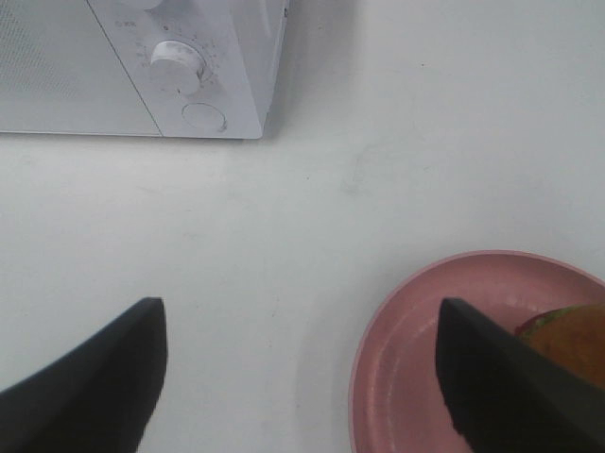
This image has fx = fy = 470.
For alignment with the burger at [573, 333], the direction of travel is right.
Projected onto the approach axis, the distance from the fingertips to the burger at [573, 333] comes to 9.9 cm.
